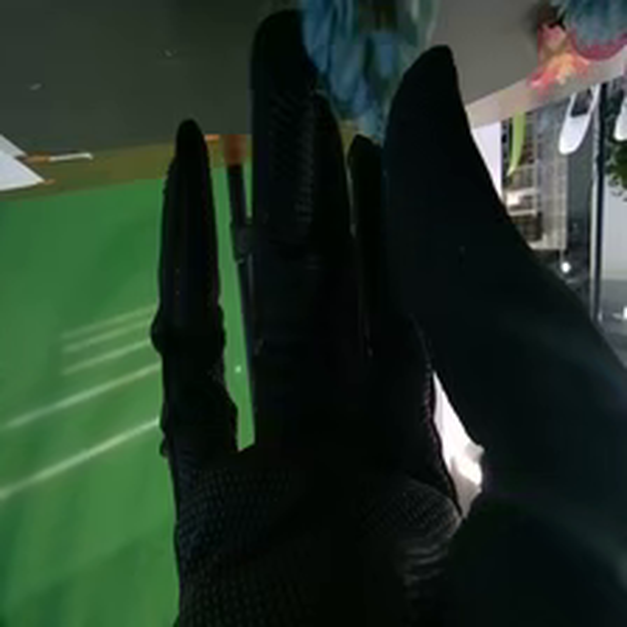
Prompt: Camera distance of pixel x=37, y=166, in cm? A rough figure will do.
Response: Roughly 23 cm from the viewpoint.

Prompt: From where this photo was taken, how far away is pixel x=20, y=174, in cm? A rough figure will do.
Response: Around 24 cm.

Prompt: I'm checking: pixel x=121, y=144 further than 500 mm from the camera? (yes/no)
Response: no

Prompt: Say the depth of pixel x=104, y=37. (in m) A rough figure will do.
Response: Pixel x=104, y=37 sits about 0.14 m away.

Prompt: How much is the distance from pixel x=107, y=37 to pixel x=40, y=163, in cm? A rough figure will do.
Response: About 15 cm apart.

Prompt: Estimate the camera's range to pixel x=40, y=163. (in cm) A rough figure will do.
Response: Roughly 23 cm.

